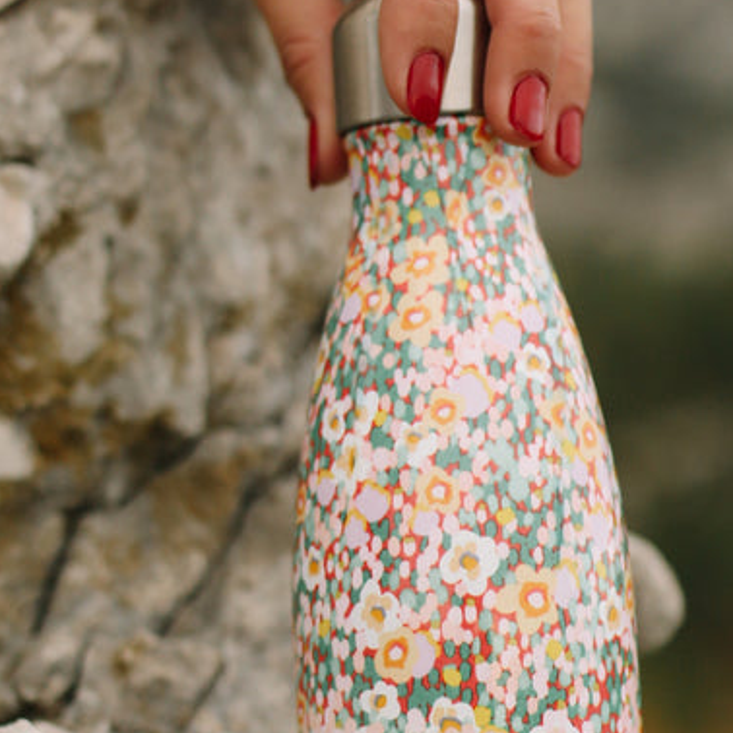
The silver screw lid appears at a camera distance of 47.0 centimeters.
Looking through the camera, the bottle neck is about 47.1 centimeters away.
